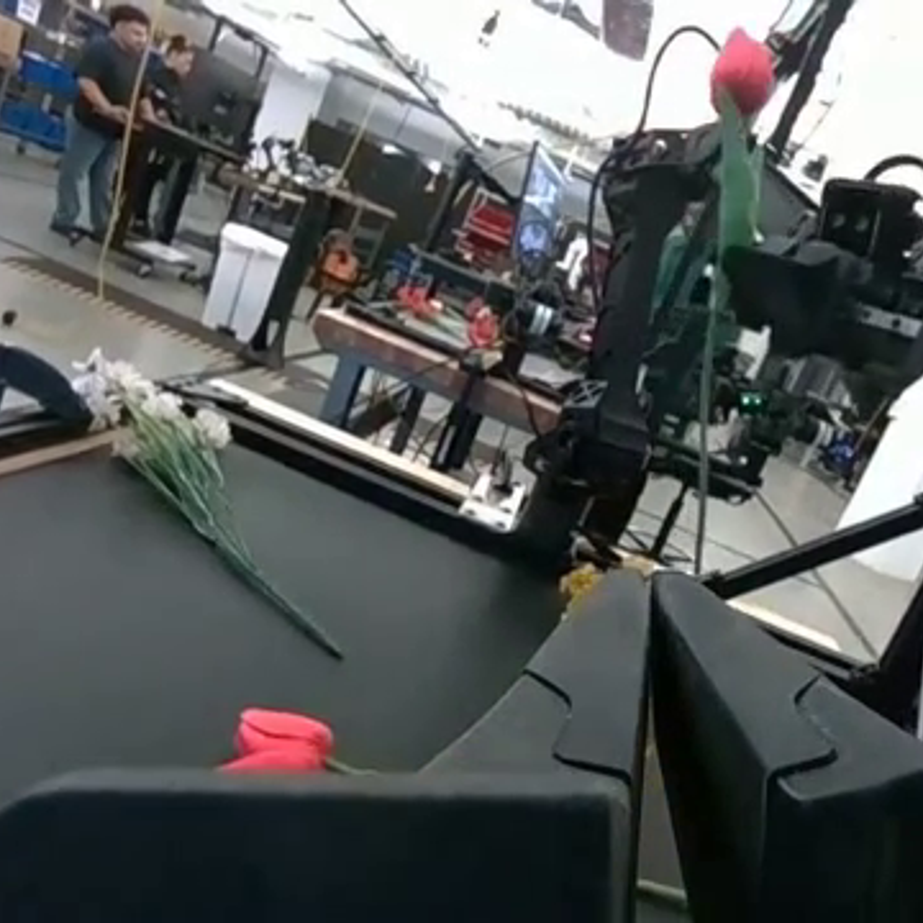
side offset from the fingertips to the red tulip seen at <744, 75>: 7.4 centimeters to the right
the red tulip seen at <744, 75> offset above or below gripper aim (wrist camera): 10.0 centimeters up
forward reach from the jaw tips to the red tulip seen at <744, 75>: 36.9 centimeters
